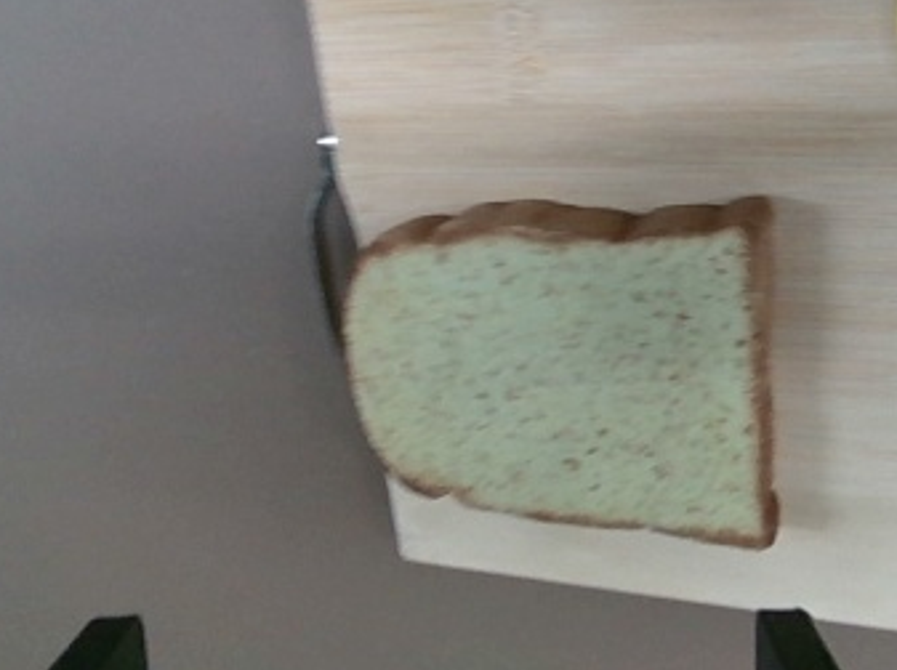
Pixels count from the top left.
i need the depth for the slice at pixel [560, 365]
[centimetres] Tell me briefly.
Estimated at 32.9 cm.

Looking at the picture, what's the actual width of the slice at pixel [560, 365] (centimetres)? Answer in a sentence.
It's about 14.0 cm across.

